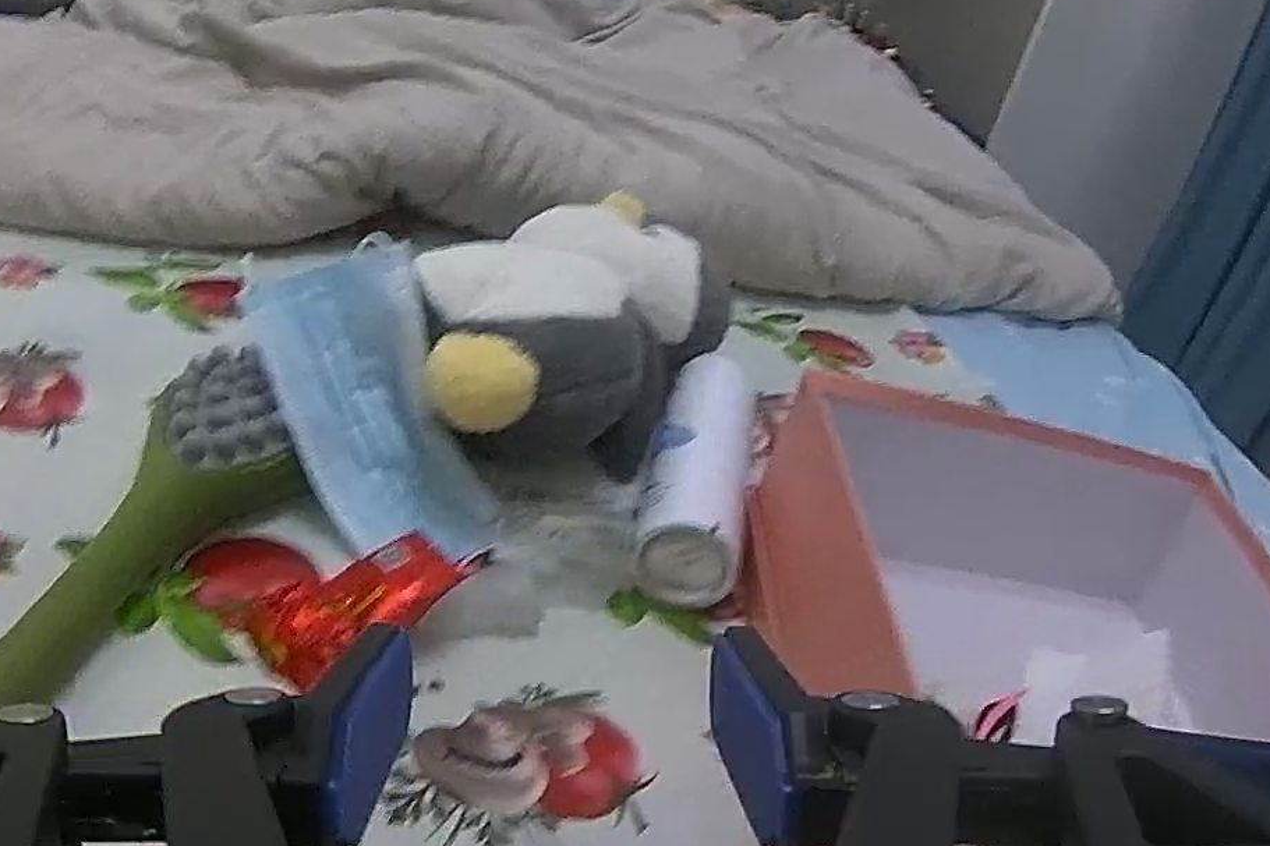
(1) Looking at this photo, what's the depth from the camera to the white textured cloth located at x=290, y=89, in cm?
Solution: 86.5 centimetres
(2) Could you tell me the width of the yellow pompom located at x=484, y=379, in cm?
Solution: 5.7 centimetres
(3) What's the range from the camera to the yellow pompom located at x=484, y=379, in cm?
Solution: 51.7 centimetres
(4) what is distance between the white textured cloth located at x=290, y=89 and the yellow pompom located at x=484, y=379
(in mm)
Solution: 481 millimetres
